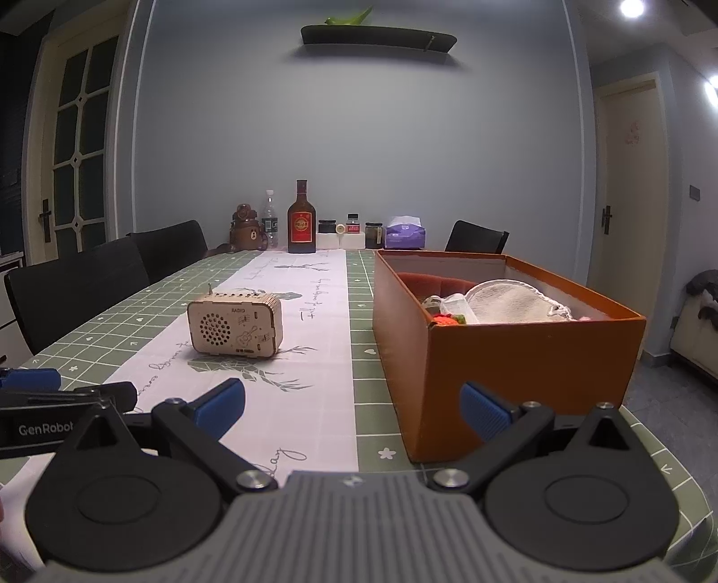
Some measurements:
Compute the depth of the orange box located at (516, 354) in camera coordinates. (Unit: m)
0.208 meters or so.
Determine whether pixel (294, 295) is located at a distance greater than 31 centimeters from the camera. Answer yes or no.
Yes.
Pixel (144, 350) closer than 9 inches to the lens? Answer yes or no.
No.
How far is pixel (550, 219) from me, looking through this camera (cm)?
The camera is 130.8 centimeters from pixel (550, 219).
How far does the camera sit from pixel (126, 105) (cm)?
About 105.1 centimeters.
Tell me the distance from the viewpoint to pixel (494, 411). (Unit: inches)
Looks like 4.0 inches.
